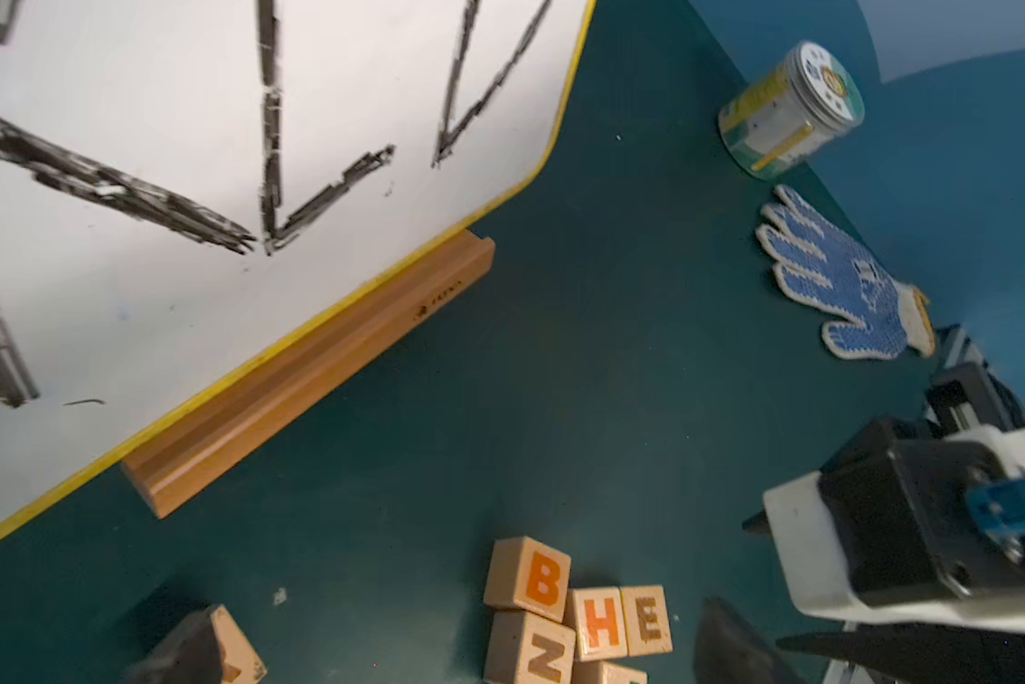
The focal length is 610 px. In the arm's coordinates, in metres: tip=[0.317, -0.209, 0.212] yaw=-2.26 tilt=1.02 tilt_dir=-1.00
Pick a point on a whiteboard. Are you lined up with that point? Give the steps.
Whiteboard: pixel (51, 97)
Where the gripper would land if lowered straight down: (239, 600)
Error right in the picture ≈ -0.081 m
Error up in the picture ≈ 0.089 m
Picture right, in the arm's axes = (cos(yaw), sin(yaw)) = (cos(-2.26), sin(-2.26)) = (-0.636, -0.772)
Picture up, in the arm's axes = (-sin(yaw), cos(yaw)) = (0.772, -0.636)
Move = error right × picture right + error up × picture up = -0.081 × (-0.636, -0.772) + 0.089 × (0.772, -0.636) = (0.120, 0.006) m
Target = tip + move = (0.317, -0.209) + (0.120, 0.006) = (0.437, -0.203) m
Distance to move = √(0.120² + 0.006²) = 0.120 m
Lined up (within 0.02 m)? 0.120 ≥ 0.02, so no
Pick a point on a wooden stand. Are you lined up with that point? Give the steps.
Wooden stand: pixel (226, 428)
Where the gripper would land if lowered straight down: (239, 600)
Error right in the picture ≈ -0.022 m
Error up in the picture ≈ 0.052 m
Picture right, in the arm's axes = (cos(yaw), sin(yaw)) = (cos(-2.26), sin(-2.26)) = (-0.636, -0.772)
Picture up, in the arm's axes = (-sin(yaw), cos(yaw)) = (0.772, -0.636)
Move = error right × picture right + error up × picture up = -0.022 × (-0.636, -0.772) + 0.052 × (0.772, -0.636) = (0.054, -0.016) m
Target = tip + move = (0.317, -0.209) + (0.054, -0.016) = (0.371, -0.225) m
Distance to move = √(0.054² + (-0.016)²) = 0.056 m
Lined up (within 0.02 m)? 0.056 ≥ 0.02, so no
